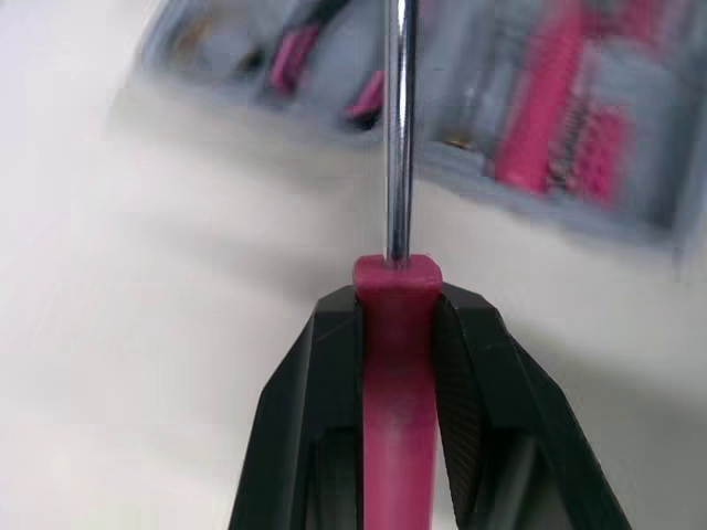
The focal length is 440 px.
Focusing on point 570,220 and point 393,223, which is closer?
point 393,223

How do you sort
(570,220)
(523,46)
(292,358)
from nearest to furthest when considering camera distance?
(292,358)
(570,220)
(523,46)

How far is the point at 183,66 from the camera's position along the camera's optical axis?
19.4 cm

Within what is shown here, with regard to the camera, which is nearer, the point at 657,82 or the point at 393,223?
the point at 393,223

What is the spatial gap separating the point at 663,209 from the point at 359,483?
0.591 feet

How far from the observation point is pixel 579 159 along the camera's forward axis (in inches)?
7.02

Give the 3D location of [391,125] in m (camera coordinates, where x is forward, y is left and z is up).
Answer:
(0.085, -0.007, 0.027)

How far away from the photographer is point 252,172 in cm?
19.3

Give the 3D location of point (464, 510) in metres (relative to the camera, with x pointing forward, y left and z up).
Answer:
(0.069, -0.017, -0.040)

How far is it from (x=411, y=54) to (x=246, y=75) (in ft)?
0.442

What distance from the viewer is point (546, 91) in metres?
0.184

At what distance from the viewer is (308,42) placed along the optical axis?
19.9cm

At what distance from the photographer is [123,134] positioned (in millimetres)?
200

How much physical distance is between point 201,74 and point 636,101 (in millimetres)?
190

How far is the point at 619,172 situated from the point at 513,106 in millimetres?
53

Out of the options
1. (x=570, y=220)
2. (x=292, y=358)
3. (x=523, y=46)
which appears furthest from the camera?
(x=523, y=46)

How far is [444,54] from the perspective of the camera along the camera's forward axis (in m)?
0.189

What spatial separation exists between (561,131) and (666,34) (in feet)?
0.244

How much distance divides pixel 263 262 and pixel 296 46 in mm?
98

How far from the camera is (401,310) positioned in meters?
0.087

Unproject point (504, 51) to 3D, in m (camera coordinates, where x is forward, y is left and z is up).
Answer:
(0.197, -0.068, 0.097)

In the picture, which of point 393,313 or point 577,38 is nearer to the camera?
point 393,313

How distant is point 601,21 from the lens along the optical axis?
20.0 centimetres
